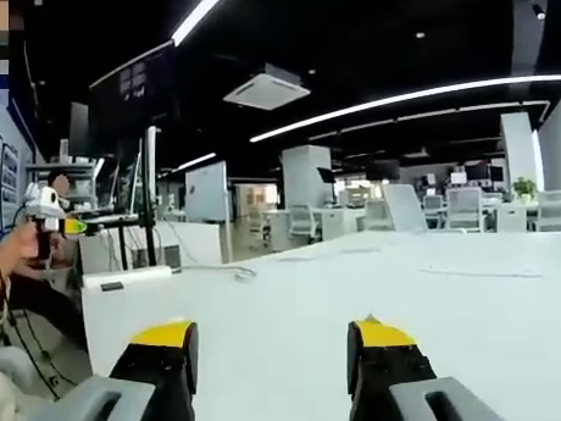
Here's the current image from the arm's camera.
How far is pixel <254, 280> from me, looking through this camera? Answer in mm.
531 mm
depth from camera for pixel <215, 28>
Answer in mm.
2167 mm
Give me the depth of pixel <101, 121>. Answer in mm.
982 mm
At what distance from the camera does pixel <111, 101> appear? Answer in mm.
945 mm
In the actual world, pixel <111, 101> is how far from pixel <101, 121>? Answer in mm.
115 mm
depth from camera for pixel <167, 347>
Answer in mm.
80 mm
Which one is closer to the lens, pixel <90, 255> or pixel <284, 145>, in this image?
pixel <90, 255>
